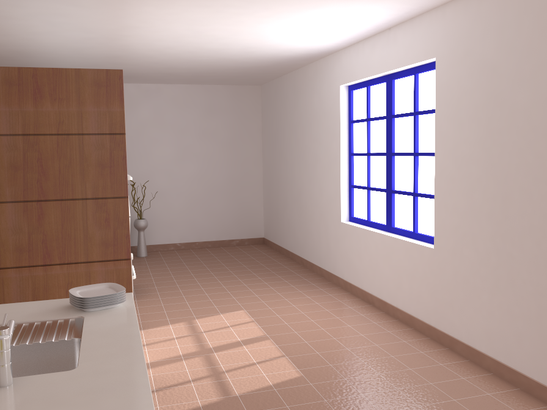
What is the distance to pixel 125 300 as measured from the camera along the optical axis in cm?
244

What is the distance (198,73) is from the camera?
6.98m

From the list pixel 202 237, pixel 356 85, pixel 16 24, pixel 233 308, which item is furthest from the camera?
pixel 202 237

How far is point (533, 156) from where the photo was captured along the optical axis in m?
3.15

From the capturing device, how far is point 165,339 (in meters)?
4.31

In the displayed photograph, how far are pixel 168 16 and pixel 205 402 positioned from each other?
2757 mm

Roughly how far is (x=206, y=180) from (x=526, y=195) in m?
5.72

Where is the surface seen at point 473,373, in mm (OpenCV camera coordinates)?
(1314, 1102, 3570)

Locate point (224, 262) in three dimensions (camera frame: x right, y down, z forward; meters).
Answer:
(-0.66, 0.77, 7.27)

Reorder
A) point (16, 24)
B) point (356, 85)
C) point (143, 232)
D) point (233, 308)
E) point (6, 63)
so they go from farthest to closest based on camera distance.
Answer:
1. point (143, 232)
2. point (6, 63)
3. point (356, 85)
4. point (233, 308)
5. point (16, 24)

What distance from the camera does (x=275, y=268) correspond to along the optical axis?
684 cm

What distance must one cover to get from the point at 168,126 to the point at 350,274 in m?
3.92

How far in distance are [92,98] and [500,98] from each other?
99.6 inches

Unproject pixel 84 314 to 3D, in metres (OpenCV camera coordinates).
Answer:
(-0.81, 0.47, 2.30)

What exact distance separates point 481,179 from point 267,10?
1923mm

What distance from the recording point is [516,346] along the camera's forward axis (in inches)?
132

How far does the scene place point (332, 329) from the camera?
4.49 m

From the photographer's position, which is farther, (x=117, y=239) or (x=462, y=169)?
(x=462, y=169)

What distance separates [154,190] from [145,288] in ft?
8.18

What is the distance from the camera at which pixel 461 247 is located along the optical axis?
12.6ft

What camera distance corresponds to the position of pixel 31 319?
224cm

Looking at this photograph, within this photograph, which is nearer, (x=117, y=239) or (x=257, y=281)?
(x=117, y=239)

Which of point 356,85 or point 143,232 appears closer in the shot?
point 356,85
